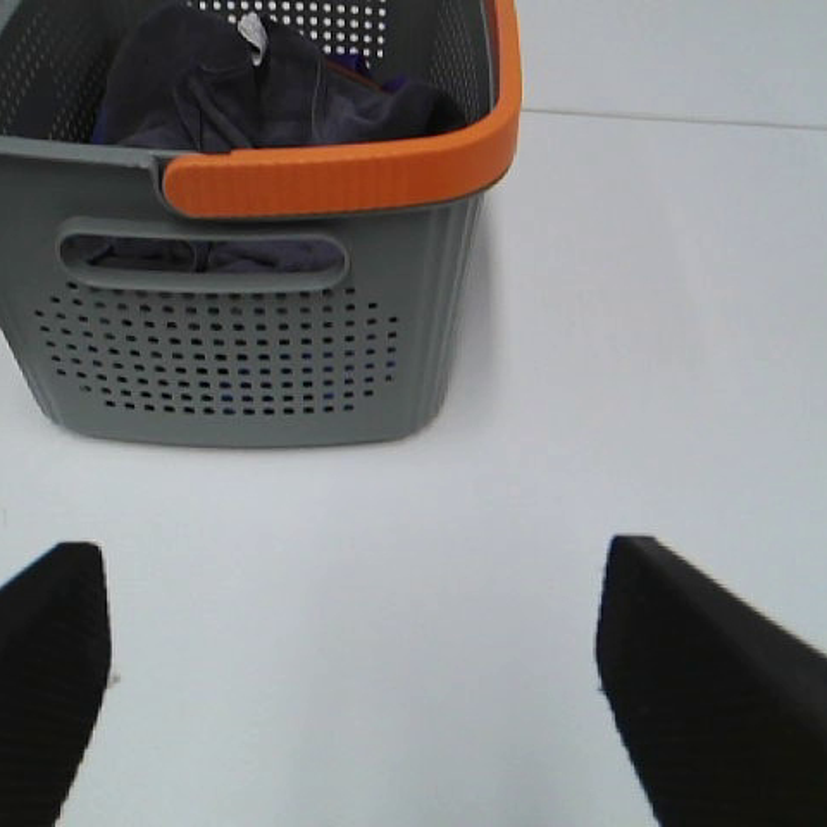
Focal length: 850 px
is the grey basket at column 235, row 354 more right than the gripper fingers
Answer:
no
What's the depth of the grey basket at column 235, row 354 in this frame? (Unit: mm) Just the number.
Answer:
401
